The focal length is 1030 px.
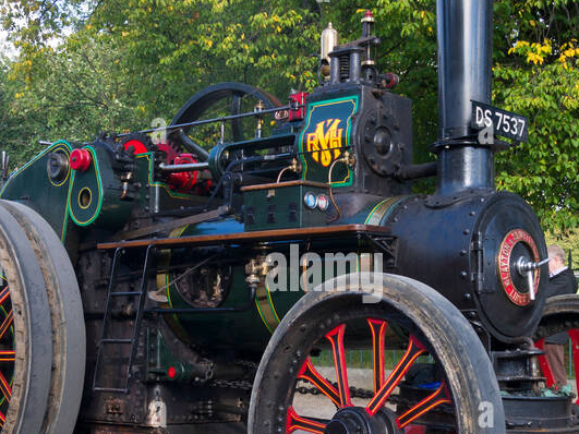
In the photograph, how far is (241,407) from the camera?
20.4 ft

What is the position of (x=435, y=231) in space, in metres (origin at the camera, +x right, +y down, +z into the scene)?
(0.69, 0.07, 4.90)

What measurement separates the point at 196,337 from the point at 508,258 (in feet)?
6.52

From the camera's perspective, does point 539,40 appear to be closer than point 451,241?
No

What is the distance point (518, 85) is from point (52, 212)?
7.01 metres

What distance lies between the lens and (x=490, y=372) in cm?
397

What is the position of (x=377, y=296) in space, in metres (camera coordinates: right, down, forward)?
(0.36, 0.33, 4.24)

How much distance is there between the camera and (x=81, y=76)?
3331cm

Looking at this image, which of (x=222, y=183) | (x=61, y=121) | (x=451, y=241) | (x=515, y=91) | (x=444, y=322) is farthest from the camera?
(x=61, y=121)

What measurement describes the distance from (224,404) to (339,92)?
2.05 meters

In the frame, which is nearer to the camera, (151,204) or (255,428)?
(255,428)

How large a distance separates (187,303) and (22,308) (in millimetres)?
905

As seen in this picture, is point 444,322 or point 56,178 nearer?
point 444,322

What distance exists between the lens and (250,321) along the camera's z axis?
220 inches

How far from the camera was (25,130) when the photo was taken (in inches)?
1431

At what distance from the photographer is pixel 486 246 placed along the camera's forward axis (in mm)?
4808

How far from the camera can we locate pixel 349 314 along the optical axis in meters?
4.44

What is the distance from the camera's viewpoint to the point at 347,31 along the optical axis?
14.8m

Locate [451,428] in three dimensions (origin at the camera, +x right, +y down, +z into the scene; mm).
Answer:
(691, 895, 4312)

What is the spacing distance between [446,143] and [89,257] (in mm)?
2481

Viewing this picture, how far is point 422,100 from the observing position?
15.1 meters

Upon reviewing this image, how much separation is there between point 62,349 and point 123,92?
2583cm

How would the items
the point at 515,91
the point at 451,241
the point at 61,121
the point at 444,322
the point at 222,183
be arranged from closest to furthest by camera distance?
the point at 444,322, the point at 451,241, the point at 222,183, the point at 515,91, the point at 61,121
